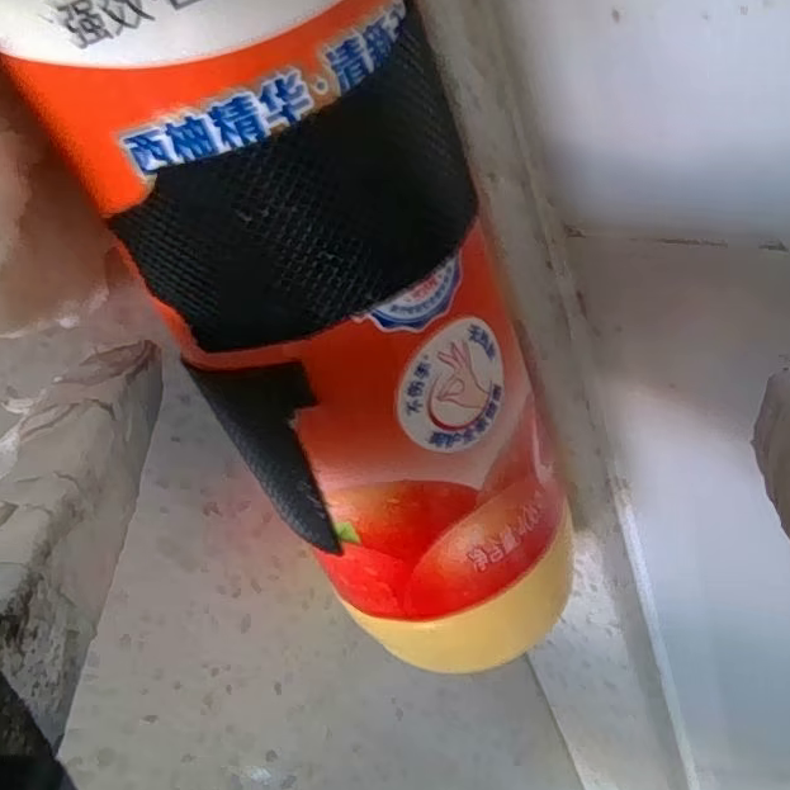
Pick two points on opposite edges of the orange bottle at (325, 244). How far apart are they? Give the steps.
Physical size ≈ 4.9 cm
Opposite edges: (176, 336), (463, 160)
Apparent size = √((463 − 176)² + (336 − 160)²) = 337 px
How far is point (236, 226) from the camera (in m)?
0.104
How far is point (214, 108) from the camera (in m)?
0.095
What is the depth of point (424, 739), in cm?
24.8
